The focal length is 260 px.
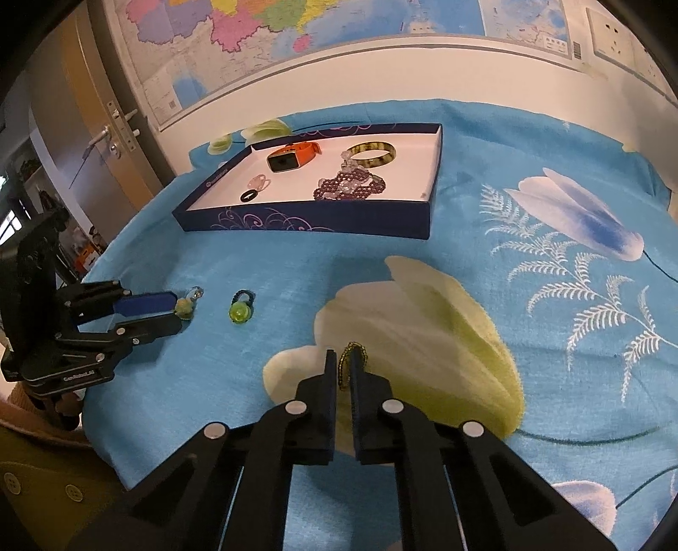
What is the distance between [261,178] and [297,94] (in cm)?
20.3

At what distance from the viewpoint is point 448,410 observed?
0.104 metres

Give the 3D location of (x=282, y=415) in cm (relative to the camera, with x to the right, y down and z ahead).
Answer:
(-1.8, 3.7, 7.2)

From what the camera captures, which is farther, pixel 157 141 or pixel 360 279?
pixel 157 141

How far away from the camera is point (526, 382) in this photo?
9.8 cm

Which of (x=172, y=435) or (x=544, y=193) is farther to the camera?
(x=544, y=193)

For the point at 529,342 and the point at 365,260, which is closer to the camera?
the point at 529,342

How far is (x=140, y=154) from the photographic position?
447 millimetres

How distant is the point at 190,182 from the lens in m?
0.422

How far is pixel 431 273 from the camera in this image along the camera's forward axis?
156mm

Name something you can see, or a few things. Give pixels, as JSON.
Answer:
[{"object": "door", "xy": [84, 139]}, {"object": "small gold-beaded ring", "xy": [343, 368]}]

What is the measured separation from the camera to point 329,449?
0.212 feet

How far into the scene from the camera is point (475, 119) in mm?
269

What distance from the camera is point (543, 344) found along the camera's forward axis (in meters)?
0.106

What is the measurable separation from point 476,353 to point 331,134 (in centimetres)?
32.4

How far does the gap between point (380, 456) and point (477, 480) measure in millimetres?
29

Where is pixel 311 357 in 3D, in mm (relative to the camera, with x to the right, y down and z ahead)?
(-16, 36, 142)

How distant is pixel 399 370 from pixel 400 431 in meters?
0.058
